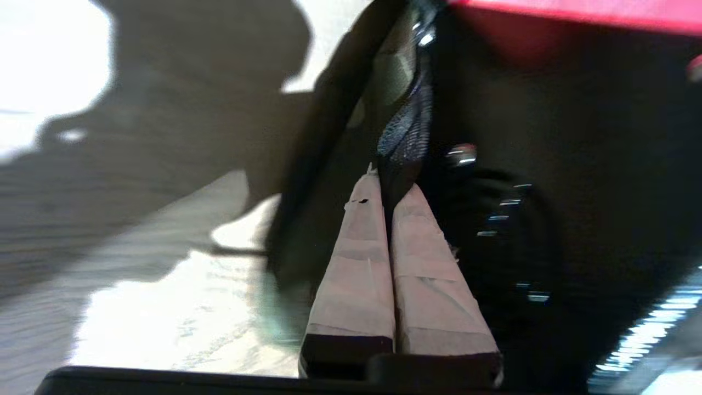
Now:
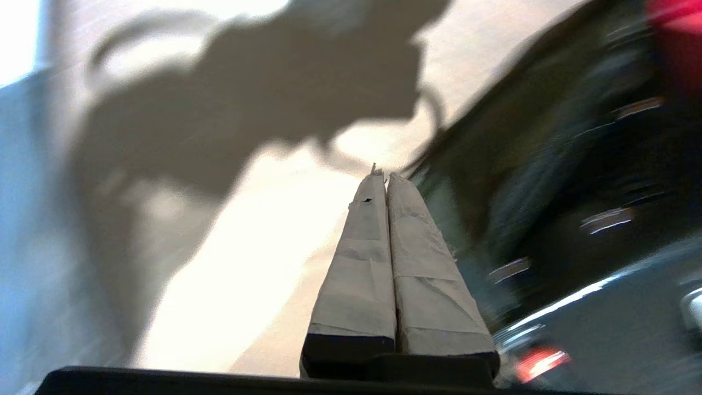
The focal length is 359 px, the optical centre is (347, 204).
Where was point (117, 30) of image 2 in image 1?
out of view
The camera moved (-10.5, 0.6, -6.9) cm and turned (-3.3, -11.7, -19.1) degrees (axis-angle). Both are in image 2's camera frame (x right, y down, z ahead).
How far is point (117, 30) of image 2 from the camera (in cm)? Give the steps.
Same point in image 1: out of view, so can't triangulate
Depth by eye ≈ 22.1 cm
